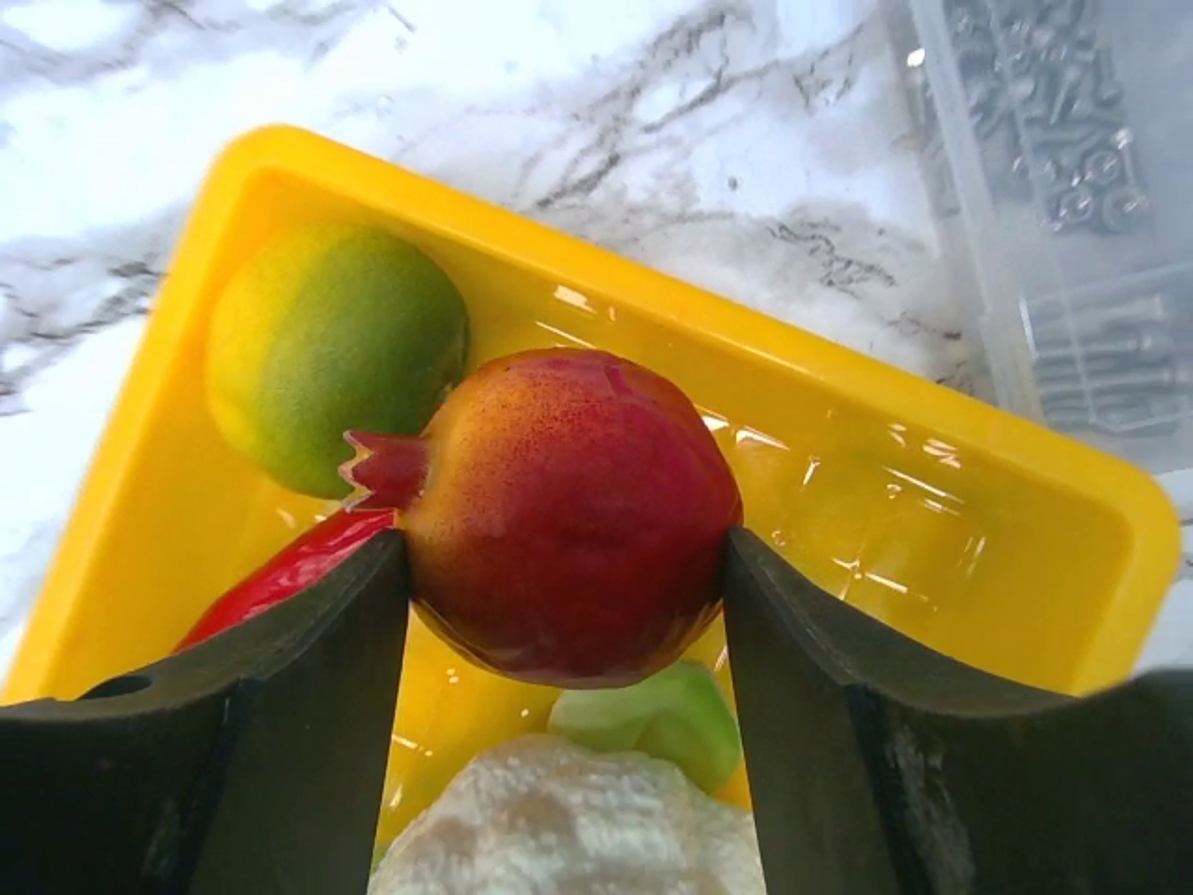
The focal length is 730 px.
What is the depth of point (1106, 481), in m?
0.16
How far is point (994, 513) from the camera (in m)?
0.21
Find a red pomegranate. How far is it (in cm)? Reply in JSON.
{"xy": [569, 504], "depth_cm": 12.6}
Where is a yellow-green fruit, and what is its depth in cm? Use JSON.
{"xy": [332, 351], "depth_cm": 17.2}
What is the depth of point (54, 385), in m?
0.25
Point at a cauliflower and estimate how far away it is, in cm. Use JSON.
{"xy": [560, 830], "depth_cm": 17.2}
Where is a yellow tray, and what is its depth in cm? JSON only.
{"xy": [932, 476], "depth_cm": 20.6}
